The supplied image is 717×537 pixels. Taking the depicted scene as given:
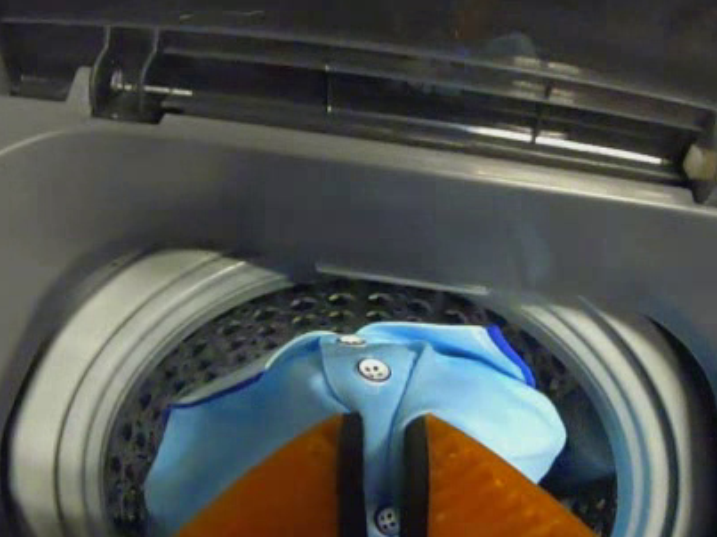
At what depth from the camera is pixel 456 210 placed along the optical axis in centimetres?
18.7

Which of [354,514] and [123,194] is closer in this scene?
[354,514]

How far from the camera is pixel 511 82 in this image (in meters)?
0.184

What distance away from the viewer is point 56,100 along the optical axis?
0.205 meters

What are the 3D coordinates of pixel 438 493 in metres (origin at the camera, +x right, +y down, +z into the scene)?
(0.015, 0.052, 0.108)

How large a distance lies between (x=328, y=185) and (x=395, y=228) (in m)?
0.030

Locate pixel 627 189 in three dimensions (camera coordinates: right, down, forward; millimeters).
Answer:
(88, -28, 176)

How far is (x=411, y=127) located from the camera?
0.195 metres

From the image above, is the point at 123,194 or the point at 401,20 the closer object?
the point at 401,20

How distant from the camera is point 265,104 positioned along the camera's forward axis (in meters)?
0.201

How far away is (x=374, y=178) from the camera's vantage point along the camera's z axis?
183 mm

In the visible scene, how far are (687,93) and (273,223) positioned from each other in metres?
0.160

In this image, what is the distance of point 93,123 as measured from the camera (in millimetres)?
187

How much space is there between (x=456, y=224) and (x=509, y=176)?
1.09 inches

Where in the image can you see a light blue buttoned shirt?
(470, 376)

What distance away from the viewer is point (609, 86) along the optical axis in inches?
6.98

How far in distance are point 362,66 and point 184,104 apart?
6.9 cm

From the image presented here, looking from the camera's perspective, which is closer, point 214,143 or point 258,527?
point 258,527
